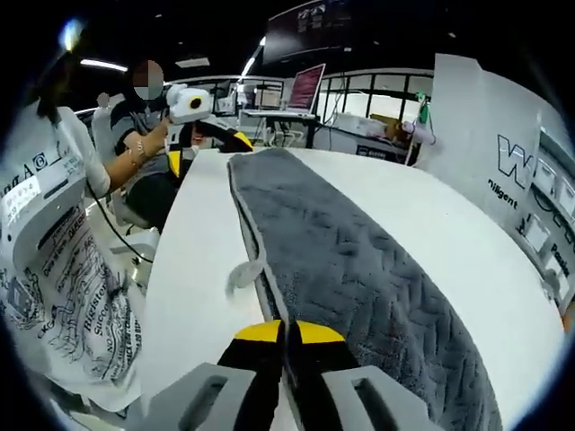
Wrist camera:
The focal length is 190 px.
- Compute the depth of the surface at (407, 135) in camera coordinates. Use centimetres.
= 205.0
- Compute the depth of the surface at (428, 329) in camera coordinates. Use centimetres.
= 11.6
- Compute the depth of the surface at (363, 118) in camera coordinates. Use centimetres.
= 188.2
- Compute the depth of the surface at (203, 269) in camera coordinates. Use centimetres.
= 17.0
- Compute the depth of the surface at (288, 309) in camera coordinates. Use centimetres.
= 13.5
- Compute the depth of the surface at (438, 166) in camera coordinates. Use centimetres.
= 183.9
